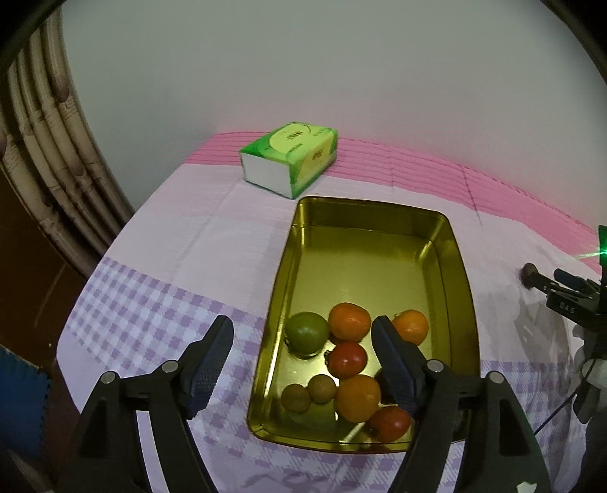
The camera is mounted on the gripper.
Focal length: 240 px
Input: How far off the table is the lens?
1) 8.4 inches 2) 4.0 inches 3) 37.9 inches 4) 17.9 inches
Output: 1)
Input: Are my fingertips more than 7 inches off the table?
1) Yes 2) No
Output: 2)
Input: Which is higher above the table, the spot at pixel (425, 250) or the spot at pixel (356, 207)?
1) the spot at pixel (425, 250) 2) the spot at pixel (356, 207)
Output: 2)
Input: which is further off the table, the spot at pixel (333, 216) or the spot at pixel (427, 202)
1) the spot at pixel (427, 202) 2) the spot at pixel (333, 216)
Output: 2)
